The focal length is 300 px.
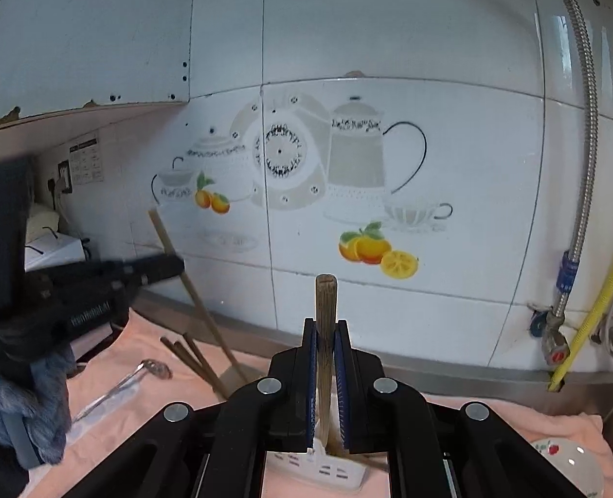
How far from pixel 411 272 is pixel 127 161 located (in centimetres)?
50.9

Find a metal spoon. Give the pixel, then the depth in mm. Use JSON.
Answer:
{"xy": [154, 367], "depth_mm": 478}

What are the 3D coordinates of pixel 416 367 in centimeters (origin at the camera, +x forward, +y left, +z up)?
(37.3, -15.2, -16.5)

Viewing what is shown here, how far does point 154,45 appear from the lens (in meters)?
0.286

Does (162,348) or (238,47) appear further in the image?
(162,348)

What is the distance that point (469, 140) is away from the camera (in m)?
0.266

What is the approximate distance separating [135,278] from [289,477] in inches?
13.32

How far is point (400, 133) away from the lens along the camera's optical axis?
0.959 feet

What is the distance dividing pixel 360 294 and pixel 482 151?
234 millimetres

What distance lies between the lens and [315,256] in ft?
1.280

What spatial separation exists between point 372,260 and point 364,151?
0.431ft

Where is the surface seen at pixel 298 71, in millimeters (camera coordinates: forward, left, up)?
(306, 12, 206)

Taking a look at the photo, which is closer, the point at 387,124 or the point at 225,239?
the point at 387,124

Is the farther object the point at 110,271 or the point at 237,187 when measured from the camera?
the point at 237,187

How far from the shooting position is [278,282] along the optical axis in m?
0.430

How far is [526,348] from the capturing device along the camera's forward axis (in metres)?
0.315

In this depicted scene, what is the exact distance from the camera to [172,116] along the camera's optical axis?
0.393 metres

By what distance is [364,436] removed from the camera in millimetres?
62
